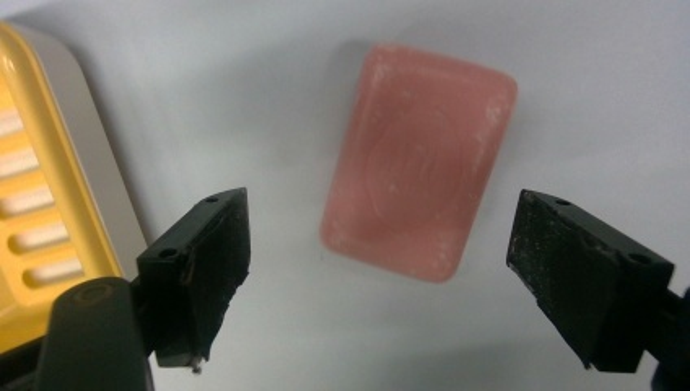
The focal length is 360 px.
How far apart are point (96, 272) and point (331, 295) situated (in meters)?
0.094

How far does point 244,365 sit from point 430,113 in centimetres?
15.0

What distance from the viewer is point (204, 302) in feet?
0.237

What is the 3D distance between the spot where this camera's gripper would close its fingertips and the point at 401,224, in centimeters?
1.7

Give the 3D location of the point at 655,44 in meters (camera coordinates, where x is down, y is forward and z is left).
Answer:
(-0.056, 0.132, -0.117)

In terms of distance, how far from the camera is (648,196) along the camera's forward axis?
0.469 ft

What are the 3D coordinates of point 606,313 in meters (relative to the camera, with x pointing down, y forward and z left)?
(0.023, 0.067, -0.050)

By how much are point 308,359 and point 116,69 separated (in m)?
0.159

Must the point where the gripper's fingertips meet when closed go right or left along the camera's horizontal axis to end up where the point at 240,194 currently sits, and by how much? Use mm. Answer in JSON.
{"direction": "left", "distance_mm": 37}

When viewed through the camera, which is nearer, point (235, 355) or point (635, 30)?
point (635, 30)

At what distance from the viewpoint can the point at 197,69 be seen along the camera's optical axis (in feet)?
0.492

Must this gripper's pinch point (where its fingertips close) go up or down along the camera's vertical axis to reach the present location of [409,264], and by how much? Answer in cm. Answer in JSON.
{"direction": "down", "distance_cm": 1.9}

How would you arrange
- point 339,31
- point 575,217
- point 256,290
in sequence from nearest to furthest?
point 575,217 → point 339,31 → point 256,290

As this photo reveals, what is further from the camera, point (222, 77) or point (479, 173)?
point (222, 77)

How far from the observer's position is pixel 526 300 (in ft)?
0.513

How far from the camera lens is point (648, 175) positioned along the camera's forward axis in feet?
0.464

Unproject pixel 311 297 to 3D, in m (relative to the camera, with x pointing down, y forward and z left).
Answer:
(0.048, 0.166, 0.015)

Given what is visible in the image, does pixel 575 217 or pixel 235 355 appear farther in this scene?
pixel 235 355

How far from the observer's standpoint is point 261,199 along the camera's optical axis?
159 millimetres

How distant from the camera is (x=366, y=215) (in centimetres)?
12.5

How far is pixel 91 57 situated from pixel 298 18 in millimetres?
93

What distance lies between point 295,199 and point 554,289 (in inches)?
4.13

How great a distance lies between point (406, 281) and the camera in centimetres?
16.0

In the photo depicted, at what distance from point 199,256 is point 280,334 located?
4.52 inches

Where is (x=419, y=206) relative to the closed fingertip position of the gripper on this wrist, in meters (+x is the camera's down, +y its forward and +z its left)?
(-0.003, 0.010, -0.017)

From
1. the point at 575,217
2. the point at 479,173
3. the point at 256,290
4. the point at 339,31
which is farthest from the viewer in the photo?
the point at 256,290

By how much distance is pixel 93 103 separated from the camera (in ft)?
0.477
